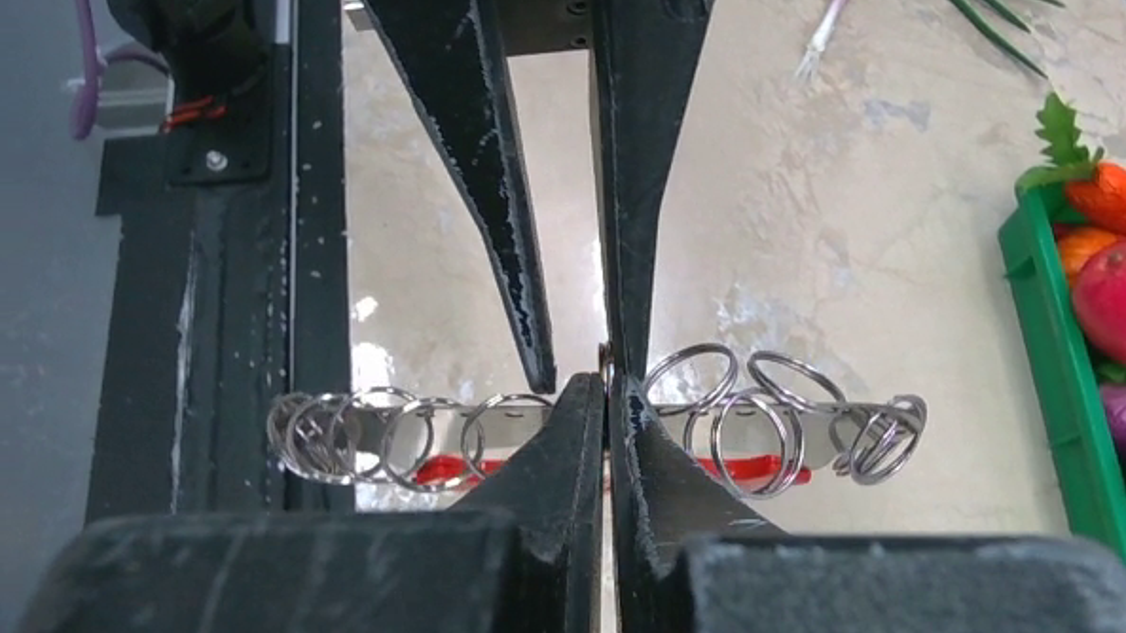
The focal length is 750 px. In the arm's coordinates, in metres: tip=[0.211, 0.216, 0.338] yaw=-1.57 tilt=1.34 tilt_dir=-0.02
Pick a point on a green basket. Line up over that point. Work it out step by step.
Green basket: at (1094, 495)
Where the gripper would land: (569, 576)
Offset right in the picture ≈ 0.311 m
Offset up in the picture ≈ 0.042 m
Picture right, in the arm's axes = (cos(yaw), sin(yaw)) = (cos(-1.57), sin(-1.57)) = (0.001, -1.000)
Picture up, in the arm's axes = (-sin(yaw), cos(yaw)) = (1.000, 0.001)
Move = offset right · picture right + offset up · picture up = 0.311 · (0.001, -1.000) + 0.042 · (1.000, 0.001) = (0.042, -0.311) m
Goal = tip + move = (0.211, 0.216) + (0.042, -0.311) = (0.253, -0.095) m
Distance to move = √(0.042² + (-0.311)²) = 0.314 m
Lined up already (within 0.02 m)? 0.314 ≥ 0.02, so no
